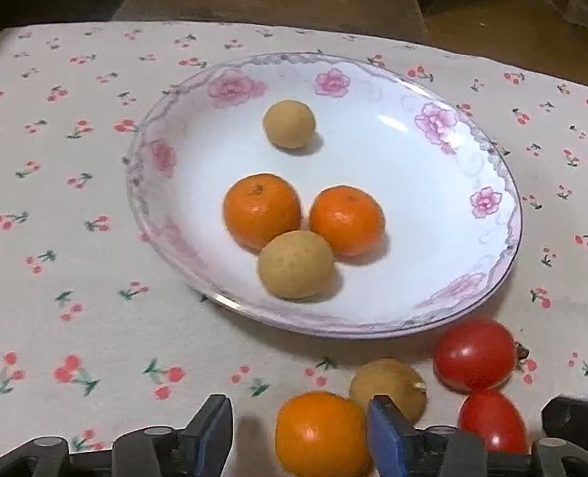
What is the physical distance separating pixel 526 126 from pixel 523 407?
0.710 ft

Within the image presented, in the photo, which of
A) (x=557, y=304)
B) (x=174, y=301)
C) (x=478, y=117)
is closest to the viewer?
(x=174, y=301)

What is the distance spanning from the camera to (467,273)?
21.6cm

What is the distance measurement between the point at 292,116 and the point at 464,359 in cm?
14.9

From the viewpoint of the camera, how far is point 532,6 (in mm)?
1208

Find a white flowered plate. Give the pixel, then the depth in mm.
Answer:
(500, 214), 233 mm

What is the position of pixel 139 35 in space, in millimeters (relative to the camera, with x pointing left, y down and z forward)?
(115, -154, 347)

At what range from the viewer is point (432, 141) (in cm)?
27.9

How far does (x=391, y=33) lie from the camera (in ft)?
1.362

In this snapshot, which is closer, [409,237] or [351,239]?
[351,239]

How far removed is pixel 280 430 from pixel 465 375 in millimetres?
78

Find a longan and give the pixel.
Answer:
(385, 387)

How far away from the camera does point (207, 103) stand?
0.872ft

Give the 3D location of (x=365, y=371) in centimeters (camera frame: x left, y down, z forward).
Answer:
(-2.7, 5.0, 18.4)

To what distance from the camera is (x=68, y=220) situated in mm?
233

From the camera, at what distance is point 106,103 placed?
0.974 feet

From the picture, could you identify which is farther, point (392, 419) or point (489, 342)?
point (489, 342)

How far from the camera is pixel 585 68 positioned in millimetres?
1030

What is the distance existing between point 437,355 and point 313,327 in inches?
2.30
